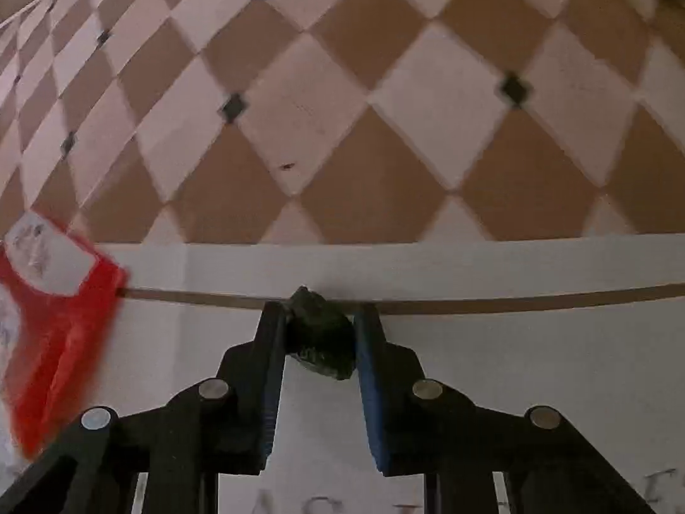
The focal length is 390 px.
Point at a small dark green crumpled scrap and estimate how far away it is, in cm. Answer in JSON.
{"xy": [322, 334], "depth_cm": 11.1}
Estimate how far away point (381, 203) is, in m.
0.127
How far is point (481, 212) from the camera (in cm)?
11.7
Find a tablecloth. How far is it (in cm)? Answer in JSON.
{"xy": [575, 342], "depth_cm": 9.8}
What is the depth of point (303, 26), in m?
0.155
